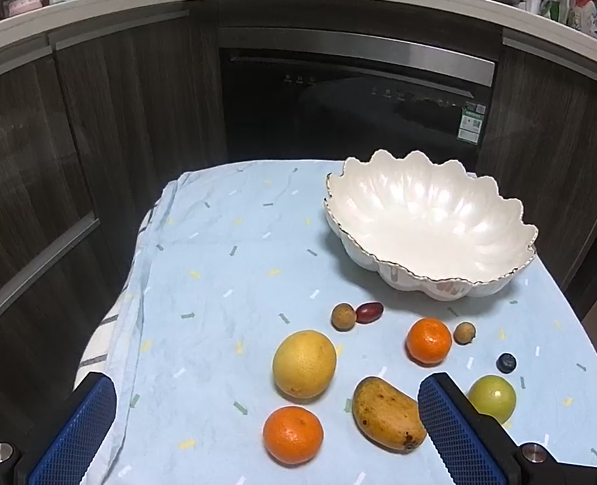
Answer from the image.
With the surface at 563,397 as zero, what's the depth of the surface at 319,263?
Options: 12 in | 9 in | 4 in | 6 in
6 in
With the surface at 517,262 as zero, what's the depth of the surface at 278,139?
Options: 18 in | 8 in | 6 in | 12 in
18 in
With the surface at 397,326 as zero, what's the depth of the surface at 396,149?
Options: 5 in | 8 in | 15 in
15 in
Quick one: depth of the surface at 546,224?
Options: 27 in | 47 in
27 in
